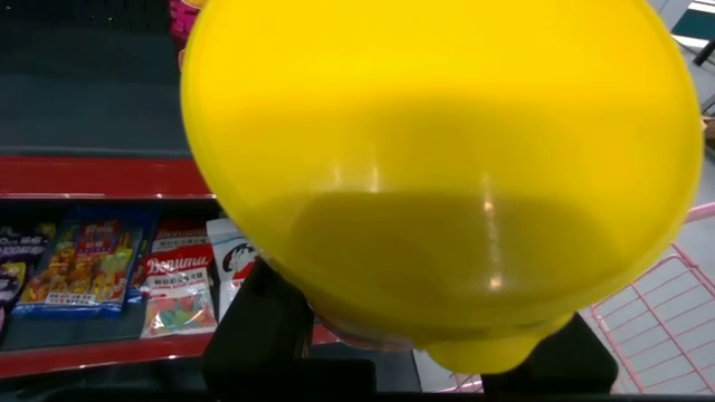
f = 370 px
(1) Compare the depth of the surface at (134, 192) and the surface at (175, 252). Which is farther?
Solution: The surface at (175, 252).
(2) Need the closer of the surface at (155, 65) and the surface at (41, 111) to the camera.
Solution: The surface at (41, 111).
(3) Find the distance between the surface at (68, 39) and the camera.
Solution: 50.6 cm.
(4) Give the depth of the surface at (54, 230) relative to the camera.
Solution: 71.5 cm.
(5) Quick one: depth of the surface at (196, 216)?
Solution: 81.9 cm.
